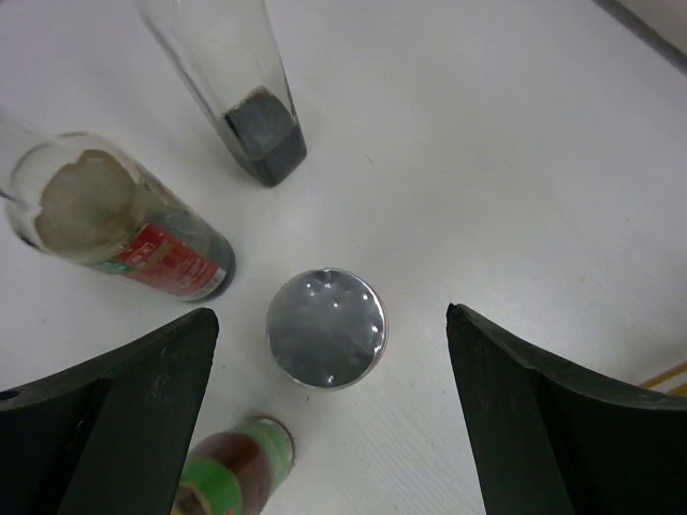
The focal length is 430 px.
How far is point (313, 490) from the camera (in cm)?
31.8
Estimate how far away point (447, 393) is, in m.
0.330
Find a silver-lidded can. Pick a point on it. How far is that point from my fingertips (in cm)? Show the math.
Where the fingertips would meet: at (330, 315), depth ~ 14.9 cm
Silver-lidded can: at (327, 327), depth ~ 20.0 cm
Ahead = object depth - fingertip depth = 20.0 - 14.9 = 5.1 cm
Right of the fingertips ~ -0.3 cm
Down from the fingertips ~ 1.2 cm
Total distance = sqrt(ahead**2 + right**2 + down**2) = sqrt(5.1**2 + (-0.3)**2 + 1.2**2) = 5.2 cm
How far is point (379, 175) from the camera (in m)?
0.378
